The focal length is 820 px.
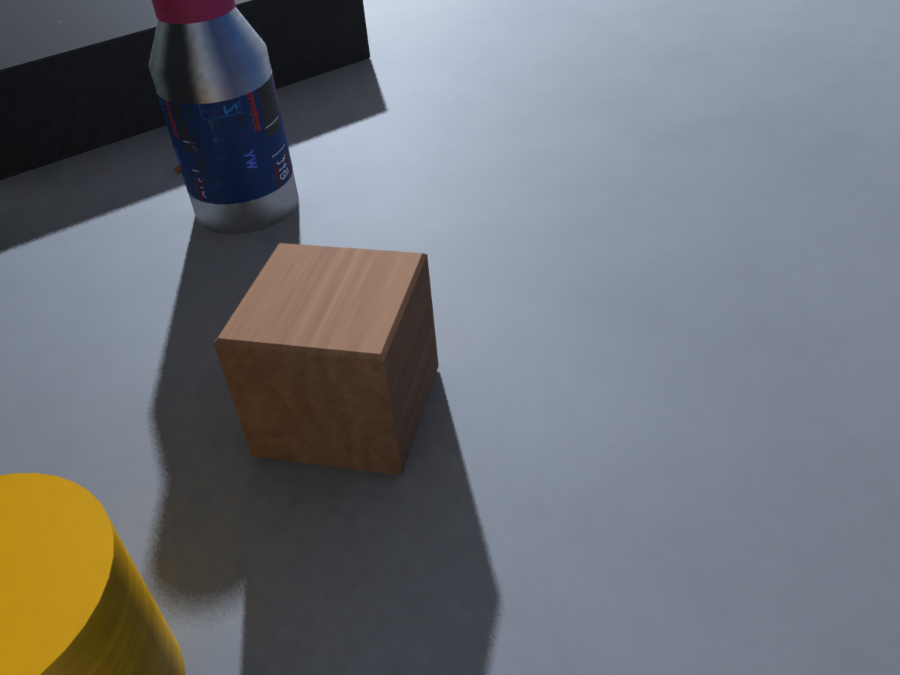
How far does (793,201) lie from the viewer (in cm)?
34.2

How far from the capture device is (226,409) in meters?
0.270

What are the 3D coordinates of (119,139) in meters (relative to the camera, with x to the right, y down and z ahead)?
(-0.173, -0.104, 0.427)

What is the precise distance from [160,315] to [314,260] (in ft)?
0.315

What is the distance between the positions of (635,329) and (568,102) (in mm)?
186

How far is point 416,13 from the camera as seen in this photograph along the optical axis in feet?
1.789

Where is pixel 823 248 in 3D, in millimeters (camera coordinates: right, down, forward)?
(145, -34, 316)

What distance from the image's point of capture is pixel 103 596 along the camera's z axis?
0.520ft

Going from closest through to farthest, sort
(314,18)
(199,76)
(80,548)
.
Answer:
(80,548) < (199,76) < (314,18)

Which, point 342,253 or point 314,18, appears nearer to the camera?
point 342,253

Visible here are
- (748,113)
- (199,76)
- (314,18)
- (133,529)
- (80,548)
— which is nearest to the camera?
(80,548)

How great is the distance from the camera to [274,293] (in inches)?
9.28

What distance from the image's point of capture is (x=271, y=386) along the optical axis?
22.8cm

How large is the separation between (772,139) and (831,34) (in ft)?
0.459

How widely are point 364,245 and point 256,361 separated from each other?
4.92 inches

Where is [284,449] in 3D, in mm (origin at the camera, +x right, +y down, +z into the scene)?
(-50, 34, 246)

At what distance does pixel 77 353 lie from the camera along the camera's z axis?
297mm

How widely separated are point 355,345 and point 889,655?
0.150 m

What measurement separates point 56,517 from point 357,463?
9.0cm

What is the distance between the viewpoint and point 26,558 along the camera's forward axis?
0.165 metres

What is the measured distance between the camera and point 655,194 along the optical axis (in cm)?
35.4

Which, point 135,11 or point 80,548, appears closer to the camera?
point 80,548

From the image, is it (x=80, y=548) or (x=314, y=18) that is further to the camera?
(x=314, y=18)
